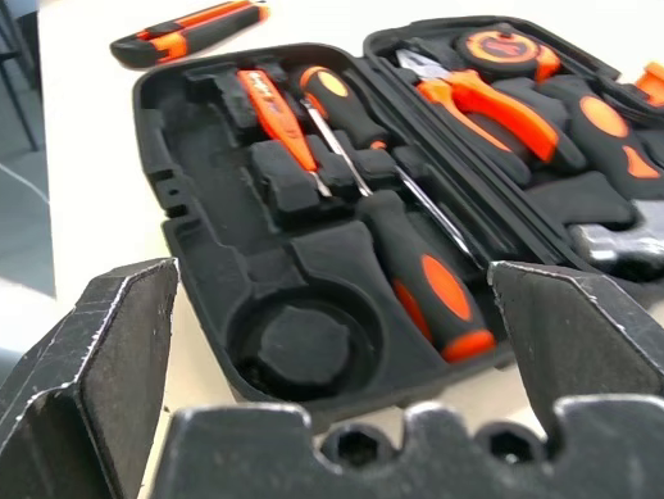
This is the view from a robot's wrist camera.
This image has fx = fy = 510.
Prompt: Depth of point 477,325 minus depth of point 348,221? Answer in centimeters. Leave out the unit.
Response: -6.1

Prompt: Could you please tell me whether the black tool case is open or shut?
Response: It is open.

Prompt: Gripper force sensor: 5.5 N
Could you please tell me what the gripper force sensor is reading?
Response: 5.5 N

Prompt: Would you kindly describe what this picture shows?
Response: A black case holding orange and black hand tools, including screwdrivers, pliers and a hammer, lies on a pale table with a utility knife nearby, seen past a dark gripper.

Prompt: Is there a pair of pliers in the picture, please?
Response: Yes, there is.

